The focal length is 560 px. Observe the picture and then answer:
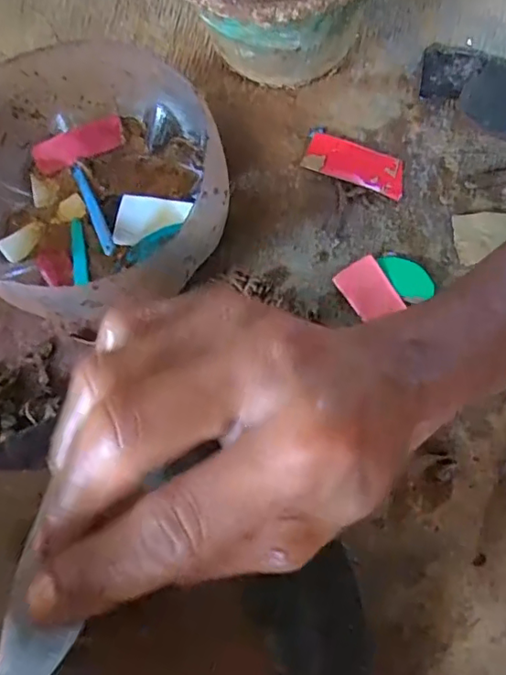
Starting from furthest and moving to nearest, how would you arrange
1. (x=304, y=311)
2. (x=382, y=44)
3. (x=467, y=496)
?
(x=382, y=44) → (x=304, y=311) → (x=467, y=496)

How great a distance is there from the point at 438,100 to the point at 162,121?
0.30 metres

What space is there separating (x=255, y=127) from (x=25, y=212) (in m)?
0.25

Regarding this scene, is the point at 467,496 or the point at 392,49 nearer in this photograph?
the point at 467,496

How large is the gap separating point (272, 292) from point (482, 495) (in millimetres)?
266

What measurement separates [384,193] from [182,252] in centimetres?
23.5

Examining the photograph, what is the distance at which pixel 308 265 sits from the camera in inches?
22.01

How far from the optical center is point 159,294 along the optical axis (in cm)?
47.7

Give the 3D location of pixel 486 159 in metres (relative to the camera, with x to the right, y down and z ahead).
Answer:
(0.254, -0.193, 0.570)

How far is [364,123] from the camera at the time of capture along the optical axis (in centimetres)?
58.6

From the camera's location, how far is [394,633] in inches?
18.96

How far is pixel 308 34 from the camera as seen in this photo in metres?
0.50

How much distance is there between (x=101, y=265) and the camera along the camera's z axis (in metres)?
0.56

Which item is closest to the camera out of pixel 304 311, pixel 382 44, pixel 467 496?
pixel 467 496

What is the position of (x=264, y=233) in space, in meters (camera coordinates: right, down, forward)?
(0.013, -0.109, 0.567)

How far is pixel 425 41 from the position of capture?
604mm

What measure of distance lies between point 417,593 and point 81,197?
0.48m

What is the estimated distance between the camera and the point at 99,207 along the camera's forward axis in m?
0.56

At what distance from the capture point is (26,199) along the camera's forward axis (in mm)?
577

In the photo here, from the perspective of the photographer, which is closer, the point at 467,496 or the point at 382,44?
the point at 467,496

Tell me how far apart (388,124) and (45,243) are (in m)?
0.38

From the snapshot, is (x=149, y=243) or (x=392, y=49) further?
(x=392, y=49)

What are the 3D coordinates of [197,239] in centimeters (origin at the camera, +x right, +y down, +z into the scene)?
(-4.6, -8.3, 46.6)
